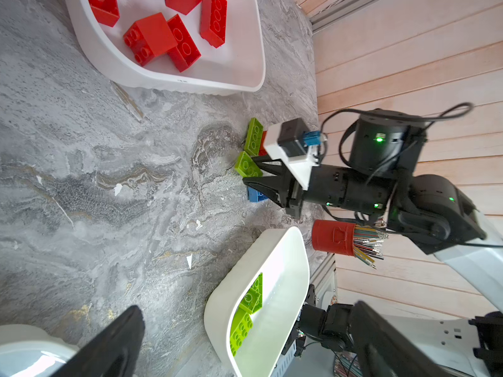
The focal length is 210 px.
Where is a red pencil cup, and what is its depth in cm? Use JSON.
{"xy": [331, 233], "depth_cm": 60.5}
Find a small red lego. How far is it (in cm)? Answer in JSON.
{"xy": [213, 16], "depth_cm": 30.5}
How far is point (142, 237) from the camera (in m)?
0.252
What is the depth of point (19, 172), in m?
0.175
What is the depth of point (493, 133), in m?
0.506
